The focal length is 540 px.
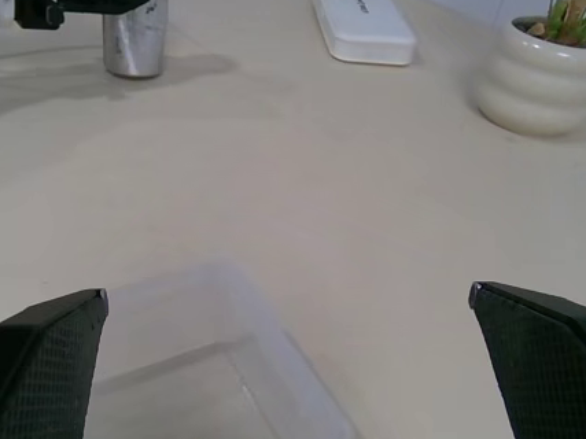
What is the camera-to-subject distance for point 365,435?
243 mm

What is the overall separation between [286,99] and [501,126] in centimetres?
20.0

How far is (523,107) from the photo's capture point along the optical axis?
495mm

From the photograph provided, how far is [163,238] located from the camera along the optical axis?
0.327 meters

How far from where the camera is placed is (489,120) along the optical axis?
1.733ft

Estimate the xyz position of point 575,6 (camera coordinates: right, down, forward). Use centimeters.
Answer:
(23.0, -17.4, 47.0)

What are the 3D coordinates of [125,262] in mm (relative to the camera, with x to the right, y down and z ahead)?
(-96, 25, 303)

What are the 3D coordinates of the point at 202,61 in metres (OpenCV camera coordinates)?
(-0.093, -0.160, 0.552)

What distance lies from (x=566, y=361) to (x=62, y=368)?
0.072 meters

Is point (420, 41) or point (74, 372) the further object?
point (420, 41)

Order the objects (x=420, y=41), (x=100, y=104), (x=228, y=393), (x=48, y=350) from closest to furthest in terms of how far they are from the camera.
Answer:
(x=48, y=350)
(x=228, y=393)
(x=100, y=104)
(x=420, y=41)

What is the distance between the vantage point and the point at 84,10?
15.91 inches

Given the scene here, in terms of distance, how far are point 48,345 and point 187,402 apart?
185mm

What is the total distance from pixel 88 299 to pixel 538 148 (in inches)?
18.86

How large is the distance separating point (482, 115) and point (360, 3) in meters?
0.222

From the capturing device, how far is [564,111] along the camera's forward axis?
19.20 inches

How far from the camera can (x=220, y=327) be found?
274 mm

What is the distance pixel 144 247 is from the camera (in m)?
0.317

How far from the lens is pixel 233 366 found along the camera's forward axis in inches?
10.28

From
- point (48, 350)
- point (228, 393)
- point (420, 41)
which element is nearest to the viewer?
point (48, 350)

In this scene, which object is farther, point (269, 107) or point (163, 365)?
point (269, 107)

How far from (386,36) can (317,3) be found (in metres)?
0.123

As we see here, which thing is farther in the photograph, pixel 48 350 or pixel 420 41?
pixel 420 41
